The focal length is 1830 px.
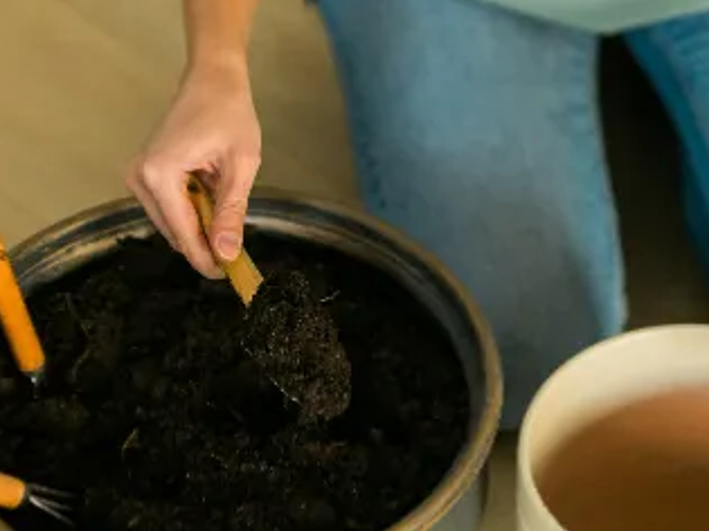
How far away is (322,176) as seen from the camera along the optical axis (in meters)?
1.54

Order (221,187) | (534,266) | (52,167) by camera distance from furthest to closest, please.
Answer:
(52,167)
(534,266)
(221,187)

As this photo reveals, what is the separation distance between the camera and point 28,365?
1.04m

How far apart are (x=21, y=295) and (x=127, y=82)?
25.2 inches

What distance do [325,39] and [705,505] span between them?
65cm

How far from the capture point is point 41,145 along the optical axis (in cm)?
159

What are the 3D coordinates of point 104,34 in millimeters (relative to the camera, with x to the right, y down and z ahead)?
(-227, -211, 1698)

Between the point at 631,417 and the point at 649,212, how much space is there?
0.38 metres

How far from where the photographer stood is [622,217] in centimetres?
149

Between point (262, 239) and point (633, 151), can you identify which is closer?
point (262, 239)

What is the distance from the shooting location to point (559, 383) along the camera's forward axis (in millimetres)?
1092

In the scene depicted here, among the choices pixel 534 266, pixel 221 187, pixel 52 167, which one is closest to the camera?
pixel 221 187

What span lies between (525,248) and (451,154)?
0.09m

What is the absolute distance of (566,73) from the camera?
1.36 metres

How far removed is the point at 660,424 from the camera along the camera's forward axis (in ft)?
3.78

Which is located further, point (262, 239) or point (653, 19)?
point (653, 19)

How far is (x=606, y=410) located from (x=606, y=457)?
5cm

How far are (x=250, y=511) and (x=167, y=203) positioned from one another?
0.17 meters

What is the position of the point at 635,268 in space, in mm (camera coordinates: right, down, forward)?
(225, 3, 1450)

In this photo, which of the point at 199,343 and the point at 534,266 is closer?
the point at 199,343

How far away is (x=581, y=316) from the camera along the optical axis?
132 cm

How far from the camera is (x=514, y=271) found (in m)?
1.31

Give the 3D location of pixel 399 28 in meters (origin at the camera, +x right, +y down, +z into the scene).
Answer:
(0.03, -0.17, 1.35)
